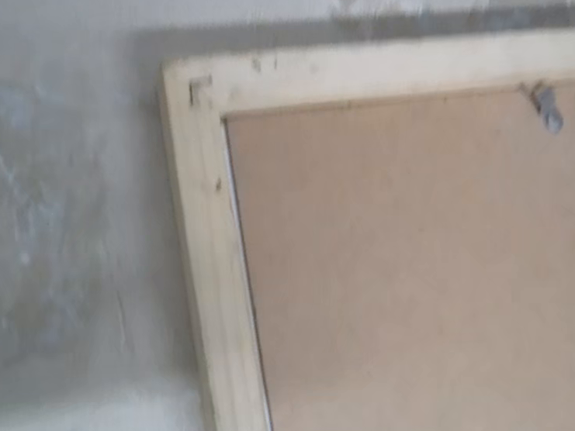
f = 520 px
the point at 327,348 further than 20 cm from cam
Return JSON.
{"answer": false}
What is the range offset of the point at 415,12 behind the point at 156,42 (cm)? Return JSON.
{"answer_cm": 2.7}
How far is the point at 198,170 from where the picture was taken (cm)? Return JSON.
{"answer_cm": 15.9}
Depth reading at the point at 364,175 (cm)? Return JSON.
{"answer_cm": 17.5}
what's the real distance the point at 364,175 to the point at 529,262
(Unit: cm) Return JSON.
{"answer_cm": 6.8}
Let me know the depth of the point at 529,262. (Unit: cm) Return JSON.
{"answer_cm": 18.9}
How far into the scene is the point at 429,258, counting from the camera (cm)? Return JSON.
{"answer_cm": 17.8}
